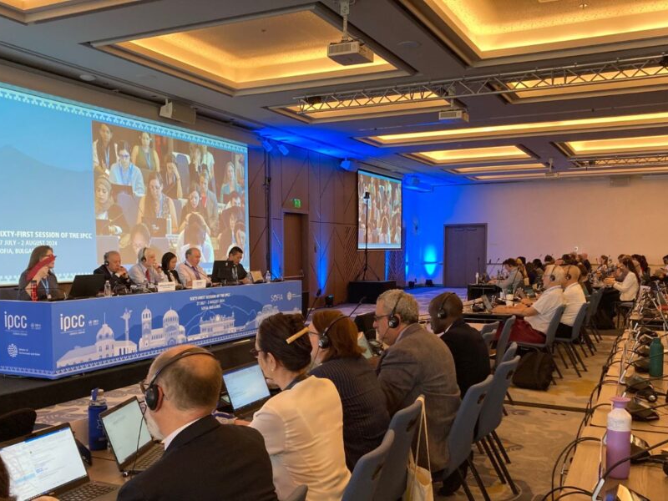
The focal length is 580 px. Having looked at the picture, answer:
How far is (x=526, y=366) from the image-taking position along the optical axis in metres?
6.22

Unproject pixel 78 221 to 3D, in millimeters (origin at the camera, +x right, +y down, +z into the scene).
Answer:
(-3283, -371, 7448)

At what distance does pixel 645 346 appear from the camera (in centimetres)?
391

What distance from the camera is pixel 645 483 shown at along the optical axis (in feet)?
6.05

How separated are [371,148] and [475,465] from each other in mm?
8882

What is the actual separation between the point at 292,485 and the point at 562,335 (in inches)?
226

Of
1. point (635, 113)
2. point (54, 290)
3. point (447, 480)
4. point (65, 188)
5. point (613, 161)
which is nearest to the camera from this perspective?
point (447, 480)

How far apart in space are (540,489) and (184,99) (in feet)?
22.8

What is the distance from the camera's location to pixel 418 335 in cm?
307

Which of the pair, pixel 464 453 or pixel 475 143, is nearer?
pixel 464 453

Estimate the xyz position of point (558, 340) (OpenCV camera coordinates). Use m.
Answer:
(2.65, 1.06, 6.79)

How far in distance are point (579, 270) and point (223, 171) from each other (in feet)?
19.5

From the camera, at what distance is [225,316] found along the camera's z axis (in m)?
7.33

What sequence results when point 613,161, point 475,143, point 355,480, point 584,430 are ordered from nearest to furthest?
1. point 355,480
2. point 584,430
3. point 475,143
4. point 613,161

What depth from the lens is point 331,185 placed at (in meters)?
13.3

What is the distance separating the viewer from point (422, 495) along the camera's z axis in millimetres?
2270

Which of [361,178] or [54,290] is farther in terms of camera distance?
[361,178]

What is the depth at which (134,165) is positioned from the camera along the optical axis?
27.1ft

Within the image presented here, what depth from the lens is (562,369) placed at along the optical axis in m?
7.10

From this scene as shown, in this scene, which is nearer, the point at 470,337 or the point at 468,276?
the point at 470,337

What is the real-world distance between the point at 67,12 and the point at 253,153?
18.2 feet

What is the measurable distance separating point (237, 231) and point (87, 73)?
3926 millimetres

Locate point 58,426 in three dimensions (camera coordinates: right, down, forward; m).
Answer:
(-0.92, 0.59, 1.93)
